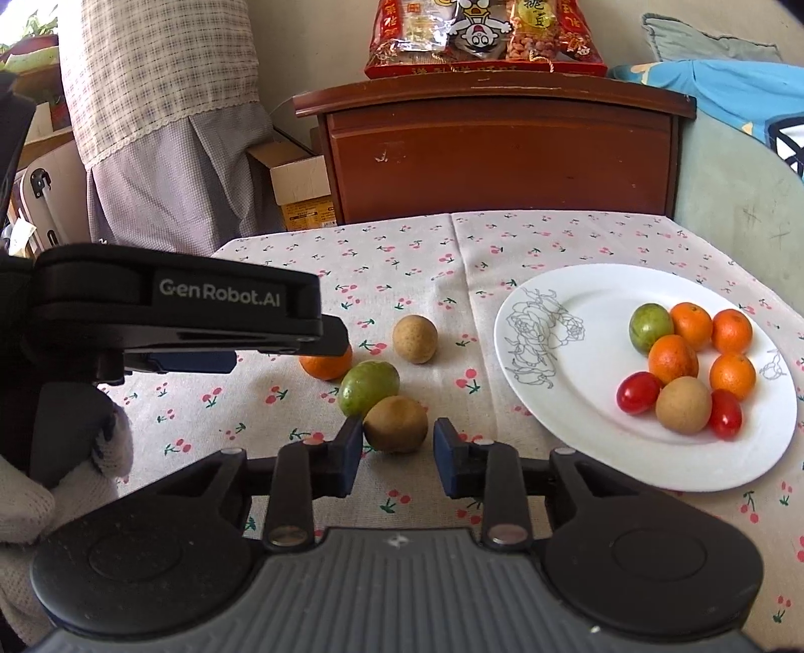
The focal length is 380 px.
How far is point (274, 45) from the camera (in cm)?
63.9
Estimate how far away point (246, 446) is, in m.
0.18
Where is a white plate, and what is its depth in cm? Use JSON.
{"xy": [565, 320], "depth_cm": 22.5}
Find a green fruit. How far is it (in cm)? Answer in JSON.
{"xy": [370, 382], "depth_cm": 18.1}
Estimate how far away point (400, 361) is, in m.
0.22
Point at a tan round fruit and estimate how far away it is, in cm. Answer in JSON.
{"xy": [685, 400], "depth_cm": 13.1}
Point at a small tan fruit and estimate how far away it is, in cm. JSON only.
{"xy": [414, 332], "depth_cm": 20.9}
